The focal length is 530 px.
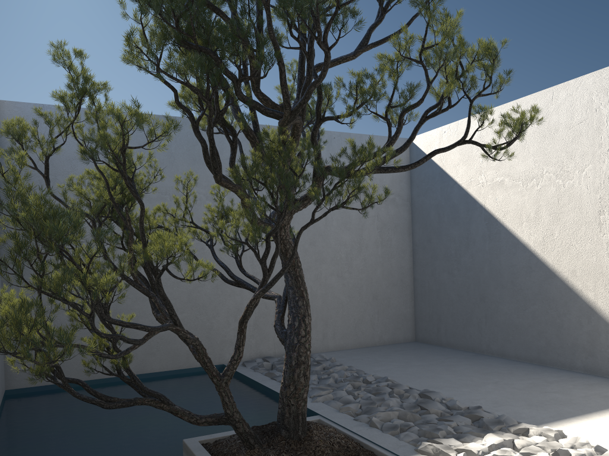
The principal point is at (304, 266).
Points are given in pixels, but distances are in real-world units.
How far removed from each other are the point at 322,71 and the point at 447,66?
2.51 ft

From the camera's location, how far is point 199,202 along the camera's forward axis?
19.1 ft

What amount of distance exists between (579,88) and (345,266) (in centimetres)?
317

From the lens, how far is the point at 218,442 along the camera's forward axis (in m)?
3.26

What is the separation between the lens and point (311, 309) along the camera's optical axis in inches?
253

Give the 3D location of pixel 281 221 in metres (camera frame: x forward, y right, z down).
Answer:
(2.45, -0.11, -0.21)

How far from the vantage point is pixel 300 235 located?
2.48 m

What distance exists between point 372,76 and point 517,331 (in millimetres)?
3954

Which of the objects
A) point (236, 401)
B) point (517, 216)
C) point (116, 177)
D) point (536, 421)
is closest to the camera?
point (116, 177)

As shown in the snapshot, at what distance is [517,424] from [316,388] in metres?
1.67

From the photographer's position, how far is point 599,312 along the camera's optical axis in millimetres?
4761

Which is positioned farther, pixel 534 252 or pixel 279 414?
pixel 534 252

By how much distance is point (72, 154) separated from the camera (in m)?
5.26

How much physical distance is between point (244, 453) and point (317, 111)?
1919mm

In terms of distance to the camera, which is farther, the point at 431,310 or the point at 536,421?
the point at 431,310

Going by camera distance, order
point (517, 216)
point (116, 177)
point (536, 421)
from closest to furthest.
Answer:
1. point (116, 177)
2. point (536, 421)
3. point (517, 216)

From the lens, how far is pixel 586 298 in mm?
4873

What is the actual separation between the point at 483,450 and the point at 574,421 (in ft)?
3.09

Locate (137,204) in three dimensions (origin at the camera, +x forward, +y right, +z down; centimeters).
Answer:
(553, -175, -65)

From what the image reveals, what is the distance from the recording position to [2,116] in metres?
4.99

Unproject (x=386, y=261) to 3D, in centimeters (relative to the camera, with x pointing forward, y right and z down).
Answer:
(693, 108, -6)

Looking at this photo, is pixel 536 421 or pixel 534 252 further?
pixel 534 252

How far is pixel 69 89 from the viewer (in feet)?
8.12
